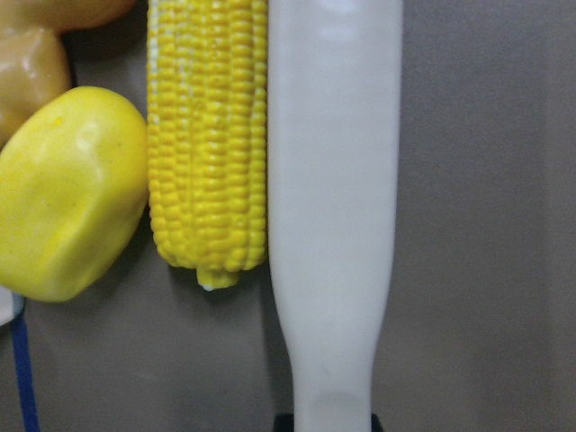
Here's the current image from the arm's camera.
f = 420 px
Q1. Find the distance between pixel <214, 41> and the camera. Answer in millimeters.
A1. About 139 millimeters.

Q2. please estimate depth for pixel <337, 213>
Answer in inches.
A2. About 4.3 inches.

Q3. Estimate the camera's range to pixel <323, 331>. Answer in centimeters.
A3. About 11.2 centimeters.

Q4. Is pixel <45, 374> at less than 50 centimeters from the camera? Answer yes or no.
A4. Yes.

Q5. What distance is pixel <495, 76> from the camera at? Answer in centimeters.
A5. About 16.7 centimeters.

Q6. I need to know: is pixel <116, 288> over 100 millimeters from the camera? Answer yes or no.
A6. Yes.

